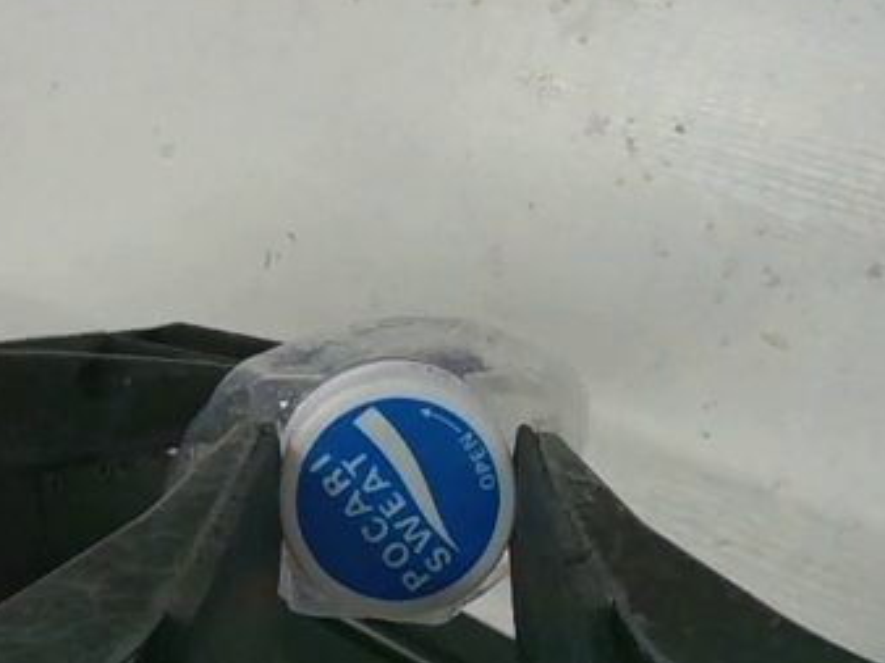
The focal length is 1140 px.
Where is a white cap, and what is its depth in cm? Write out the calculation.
Pixel: (396, 501)
Endpoints: (396, 362), (396, 617)
Apparent size = 617 - 362 = 255 px
Physical size ≈ 3.0 cm
Depth = focal length × physical size / apparent size = 1140 × 3.0 / 255 = 13.4 cm
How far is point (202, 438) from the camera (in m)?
0.20
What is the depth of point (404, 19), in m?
0.52
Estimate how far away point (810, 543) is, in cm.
43.1
